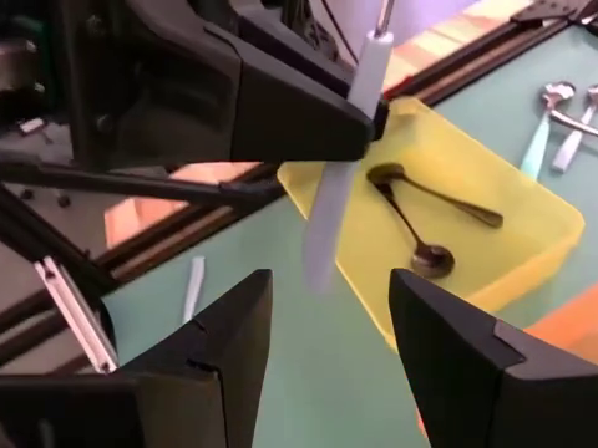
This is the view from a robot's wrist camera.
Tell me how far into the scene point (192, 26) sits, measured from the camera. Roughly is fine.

0.10 meters

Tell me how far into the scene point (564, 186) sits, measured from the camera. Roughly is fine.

0.41 meters

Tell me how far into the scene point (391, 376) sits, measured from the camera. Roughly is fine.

0.35 meters

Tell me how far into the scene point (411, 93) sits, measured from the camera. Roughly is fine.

0.57 meters

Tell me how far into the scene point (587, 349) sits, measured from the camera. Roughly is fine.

0.31 meters

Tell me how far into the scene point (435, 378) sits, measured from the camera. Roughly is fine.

0.08 meters

